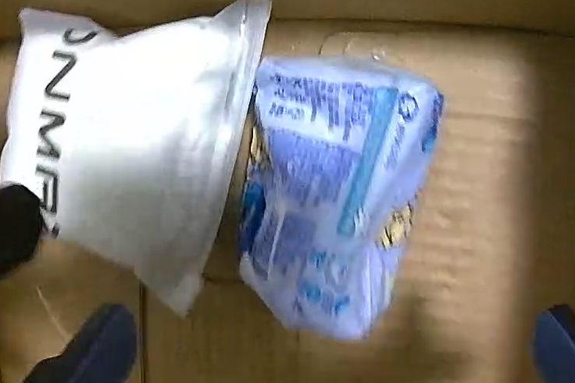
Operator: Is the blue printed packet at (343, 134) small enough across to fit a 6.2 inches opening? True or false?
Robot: true
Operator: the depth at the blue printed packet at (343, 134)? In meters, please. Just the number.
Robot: 0.163
